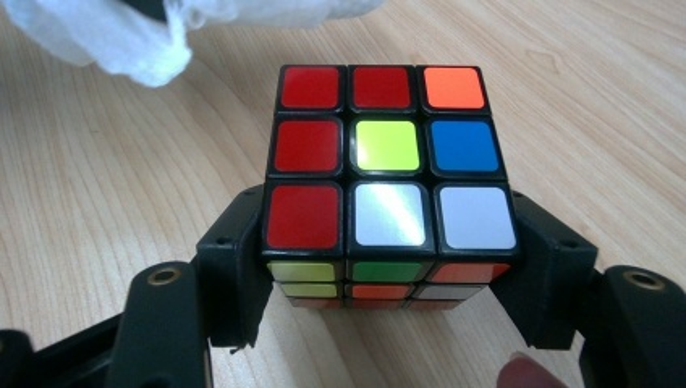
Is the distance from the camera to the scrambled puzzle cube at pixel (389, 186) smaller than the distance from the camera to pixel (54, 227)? yes
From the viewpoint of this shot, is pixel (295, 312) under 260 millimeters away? yes
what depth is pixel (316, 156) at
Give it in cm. 7.2 centimeters
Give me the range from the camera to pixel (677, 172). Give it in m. 0.152 meters
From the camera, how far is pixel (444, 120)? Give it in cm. 7.7 centimeters
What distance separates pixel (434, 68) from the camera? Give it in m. 0.084 meters
